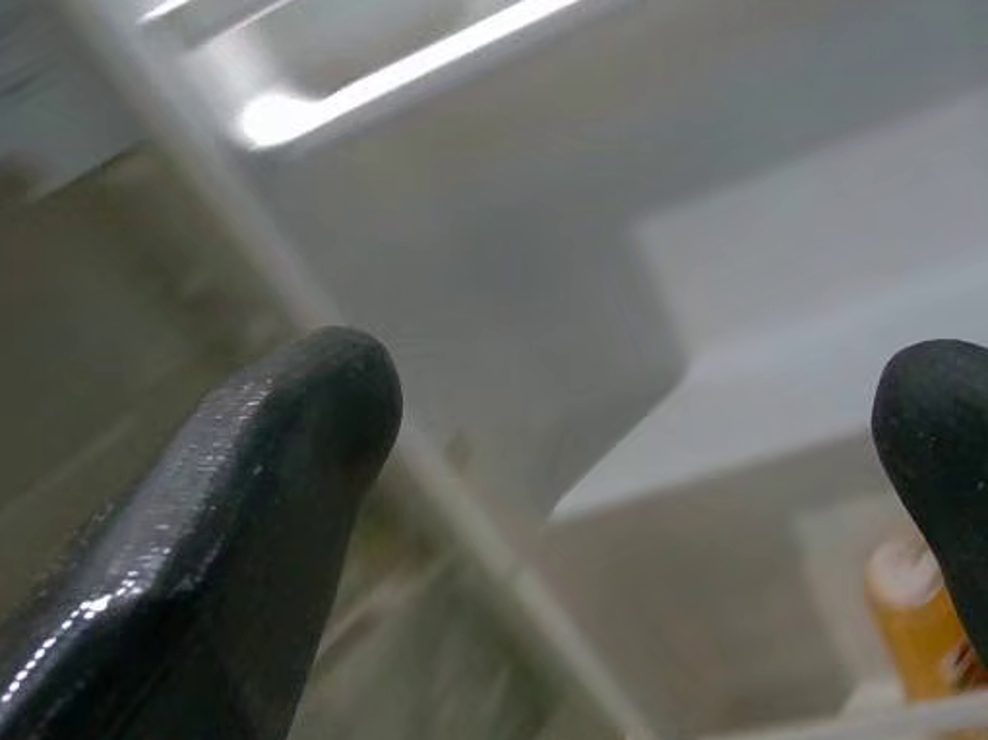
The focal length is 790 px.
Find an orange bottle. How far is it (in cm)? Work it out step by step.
Location: (919, 611)
Edges: (888, 541), (951, 695)
Apparent size = √((951 − 888)² + (695 − 541)²) = 166 px
Physical size ≈ 9.8 cm
Distance from the camera = focal length × physical size / apparent size = 790 × 9.8 / 166 = 46.6 cm
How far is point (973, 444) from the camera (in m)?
0.081
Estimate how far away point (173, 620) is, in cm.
5.5
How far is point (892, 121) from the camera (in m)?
0.318
